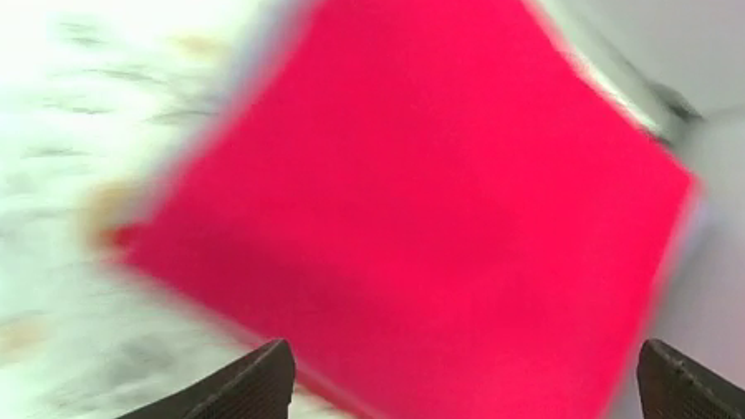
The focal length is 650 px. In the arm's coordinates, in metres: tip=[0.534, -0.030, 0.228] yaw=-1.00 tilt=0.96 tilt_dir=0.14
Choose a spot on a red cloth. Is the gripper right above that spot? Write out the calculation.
Red cloth: pixel (427, 209)
Where the gripper would land: (297, 306)
Offset right in the picture ≈ 0.058 m
Offset up in the picture ≈ 0.041 m
Picture right, in the arm's axes = (cos(yaw), sin(yaw)) = (cos(-1.00), sin(-1.00)) = (0.540, -0.841)
Picture up, in the arm's axes = (-sin(yaw), cos(yaw)) = (0.841, 0.540)
Move = offset right × picture right + offset up × picture up = 0.058 × (0.540, -0.841) + 0.041 × (0.841, 0.540) = (0.066, -0.027) m
Target = tip + move = (0.534, -0.030) + (0.066, -0.027) = (0.600, -0.057) m
Distance to move = √(0.066² + (-0.027)²) = 0.071 m
Lined up (within 0.02 m)? 0.071 ≥ 0.02, so no
